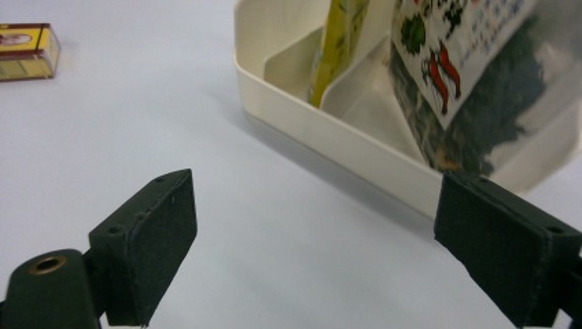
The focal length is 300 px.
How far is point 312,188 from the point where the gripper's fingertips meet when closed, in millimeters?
114

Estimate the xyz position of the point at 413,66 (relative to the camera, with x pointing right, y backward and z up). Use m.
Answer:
(0.087, -0.208, 0.069)

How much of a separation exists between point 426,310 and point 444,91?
5.25 inches

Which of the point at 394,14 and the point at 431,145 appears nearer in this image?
the point at 431,145

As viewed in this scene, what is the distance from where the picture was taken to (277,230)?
20.1cm

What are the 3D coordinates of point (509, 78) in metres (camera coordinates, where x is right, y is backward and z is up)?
(0.102, -0.137, 0.040)

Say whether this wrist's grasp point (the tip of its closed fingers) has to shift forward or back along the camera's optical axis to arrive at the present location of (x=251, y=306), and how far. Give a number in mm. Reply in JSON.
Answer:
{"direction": "forward", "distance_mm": 56}

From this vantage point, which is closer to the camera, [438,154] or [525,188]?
[525,188]

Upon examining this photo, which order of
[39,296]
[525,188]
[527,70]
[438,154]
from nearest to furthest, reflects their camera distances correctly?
1. [39,296]
2. [527,70]
3. [525,188]
4. [438,154]

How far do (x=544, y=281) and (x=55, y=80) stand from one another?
13.96 inches

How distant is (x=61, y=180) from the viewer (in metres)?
0.205

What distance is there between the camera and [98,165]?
8.54 inches

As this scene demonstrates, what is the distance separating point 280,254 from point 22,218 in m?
0.163

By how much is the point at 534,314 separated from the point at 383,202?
0.161 metres

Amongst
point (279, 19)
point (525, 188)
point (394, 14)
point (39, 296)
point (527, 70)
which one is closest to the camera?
point (39, 296)

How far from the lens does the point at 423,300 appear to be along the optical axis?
0.598 ft

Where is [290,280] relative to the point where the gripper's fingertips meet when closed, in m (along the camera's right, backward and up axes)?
(-0.009, -0.068, -0.062)

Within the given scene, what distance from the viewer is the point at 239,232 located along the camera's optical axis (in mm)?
197

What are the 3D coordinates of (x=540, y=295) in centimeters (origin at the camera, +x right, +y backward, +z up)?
(5.5, -6.5, -2.8)

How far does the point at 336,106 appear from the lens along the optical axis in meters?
0.247

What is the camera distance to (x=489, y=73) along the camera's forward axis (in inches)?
5.72

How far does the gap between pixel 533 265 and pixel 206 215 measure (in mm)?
176

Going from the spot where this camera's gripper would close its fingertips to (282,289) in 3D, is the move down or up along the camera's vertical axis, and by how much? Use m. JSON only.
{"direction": "down", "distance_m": 0.066}

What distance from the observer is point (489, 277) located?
77 millimetres

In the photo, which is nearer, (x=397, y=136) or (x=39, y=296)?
(x=39, y=296)

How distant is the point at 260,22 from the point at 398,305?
23.2 cm

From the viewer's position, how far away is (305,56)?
0.264m
